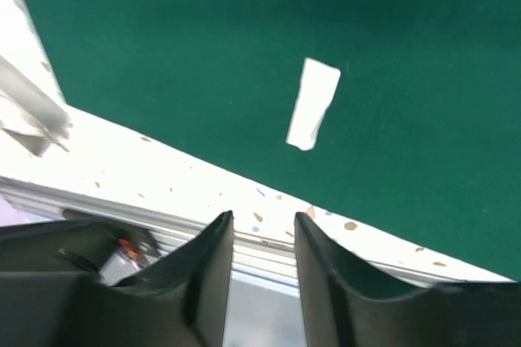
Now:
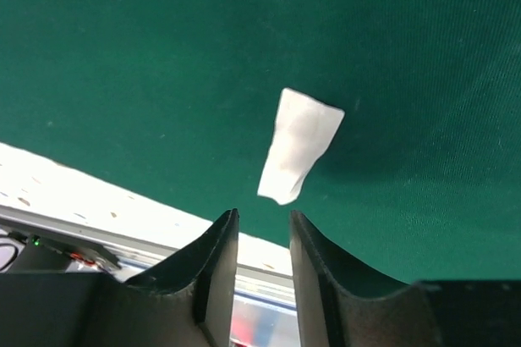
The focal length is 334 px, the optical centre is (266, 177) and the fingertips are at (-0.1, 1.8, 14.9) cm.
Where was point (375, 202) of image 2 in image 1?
[365, 144]
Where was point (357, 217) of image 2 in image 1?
[354, 159]
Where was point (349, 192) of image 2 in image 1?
[347, 136]
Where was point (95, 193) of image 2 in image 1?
[163, 166]
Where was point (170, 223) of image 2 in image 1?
[217, 190]
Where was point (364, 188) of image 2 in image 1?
[357, 131]
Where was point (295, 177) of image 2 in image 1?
[313, 125]
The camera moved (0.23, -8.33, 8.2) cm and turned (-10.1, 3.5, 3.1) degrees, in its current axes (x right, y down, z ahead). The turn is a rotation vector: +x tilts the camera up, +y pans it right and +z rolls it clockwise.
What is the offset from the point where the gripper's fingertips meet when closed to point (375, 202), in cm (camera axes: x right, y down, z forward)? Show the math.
In image 1: (365, 144)
Lens distortion: small
With the camera's turn undone = (365, 144) rotated by (10.1, -3.5, -3.1) degrees = (343, 79)
Shift in y = 79 - 202 = -123 px
Pixels from centre = 79 - 177 = -98 px
Depth = (focal length * move down - pixels from centre * move ahead) / shift = (334 * (-8.33) - (-98) * 8.2) / (-123) = (-2782.22 - (-803.6)) / (-123) = -1978.62 / (-123) = 16.1 cm
Right of the camera = (x - centre x) * depth / focal length = (375 - 266) * 16.1 / 334 = 5.3 cm
Down from the camera = (y - centre y) * depth / focal length = (202 - 177) * 16.1 / 334 = 1.2 cm
From the fingertips = (right, down, depth) - fingertips = (5.3, 1.2, 16.1) - (-0.1, 1.8, 14.9) = (5.4, -0.6, 1.2) cm
Would closing now pinch that exact spot? no
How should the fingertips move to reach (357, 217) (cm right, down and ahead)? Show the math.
In image 1: (354, 159)
Lens distortion: small
With the camera's turn undone = (354, 159) rotated by (10.1, -3.5, -3.1) degrees = (332, 95)
Shift in y = 95 - 217 = -122 px
Pixels from centre = 95 - 177 = -82 px
Depth = (focal length * move down - pixels from centre * move ahead) / shift = (334 * (-8.33) - (-82) * 8.2) / (-122) = (-2782.22 - (-672.4)) / (-122) = -2109.82 / (-122) = 17.3 cm
Right of the camera = (x - centre x) * depth / focal length = (357 - 266) * 17.3 / 334 = 4.7 cm
Down from the camera = (y - centre y) * depth / focal length = (217 - 177) * 17.3 / 334 = 2.1 cm
From the fingertips = (right, down, depth) - fingertips = (4.7, 2.1, 17.3) - (-0.1, 1.8, 14.9) = (4.8, 0.3, 2.4) cm
Would closing now pinch that exact spot? no
